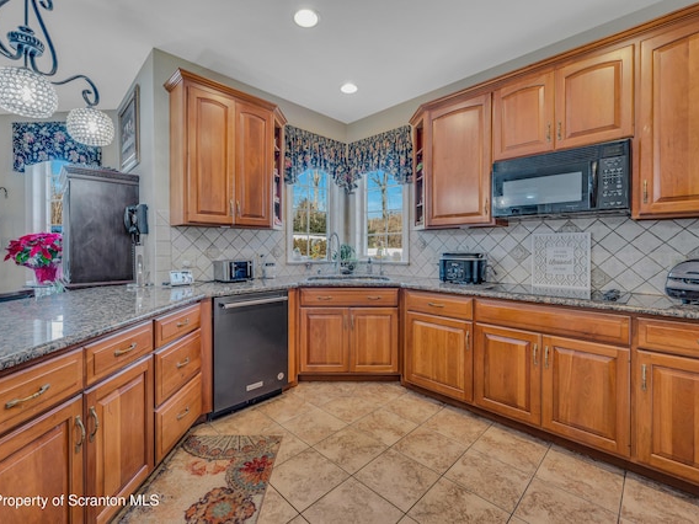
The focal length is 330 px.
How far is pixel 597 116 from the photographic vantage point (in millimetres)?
2114

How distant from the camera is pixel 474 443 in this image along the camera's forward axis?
208 centimetres

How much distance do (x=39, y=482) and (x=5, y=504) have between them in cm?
11

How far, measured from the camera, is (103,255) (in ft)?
8.27

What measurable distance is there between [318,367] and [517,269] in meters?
1.90

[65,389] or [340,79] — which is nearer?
[65,389]

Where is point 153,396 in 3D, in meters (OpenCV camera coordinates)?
(-1.01, 0.69, 1.64)

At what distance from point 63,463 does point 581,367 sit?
8.17 feet

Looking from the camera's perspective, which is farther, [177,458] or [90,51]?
[90,51]

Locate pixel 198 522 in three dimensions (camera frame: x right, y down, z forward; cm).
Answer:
(-67, 115, 142)

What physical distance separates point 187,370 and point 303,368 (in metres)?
1.11

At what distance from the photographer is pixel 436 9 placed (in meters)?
2.15

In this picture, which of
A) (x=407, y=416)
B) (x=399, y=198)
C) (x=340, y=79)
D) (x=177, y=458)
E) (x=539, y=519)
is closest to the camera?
(x=539, y=519)

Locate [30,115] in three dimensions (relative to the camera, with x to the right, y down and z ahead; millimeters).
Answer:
(-1587, -730, 1565)

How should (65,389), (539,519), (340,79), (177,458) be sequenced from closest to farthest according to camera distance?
1. (65,389)
2. (539,519)
3. (177,458)
4. (340,79)

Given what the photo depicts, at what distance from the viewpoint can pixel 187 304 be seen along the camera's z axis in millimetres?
2010

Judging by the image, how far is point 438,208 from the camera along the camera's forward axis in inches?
111

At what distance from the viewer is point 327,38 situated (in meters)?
2.42

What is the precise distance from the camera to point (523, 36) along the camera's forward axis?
247 centimetres

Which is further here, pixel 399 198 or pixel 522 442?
pixel 399 198

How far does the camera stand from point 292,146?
11.1 ft

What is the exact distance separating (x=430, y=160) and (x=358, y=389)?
209 centimetres

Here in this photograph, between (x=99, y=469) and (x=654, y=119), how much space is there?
3.25 m
